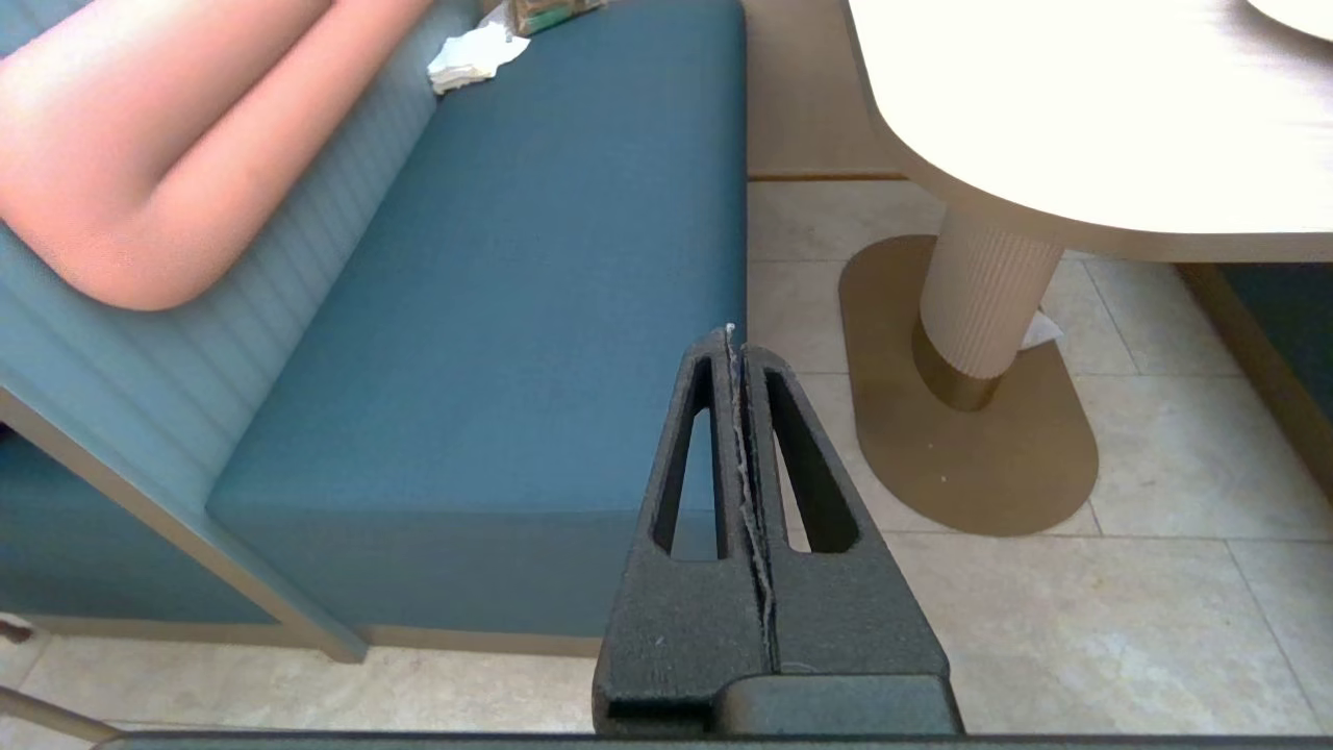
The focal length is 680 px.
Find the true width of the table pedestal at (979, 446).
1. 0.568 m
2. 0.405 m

2. 0.405 m

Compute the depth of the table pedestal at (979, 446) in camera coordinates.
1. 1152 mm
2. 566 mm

1. 1152 mm

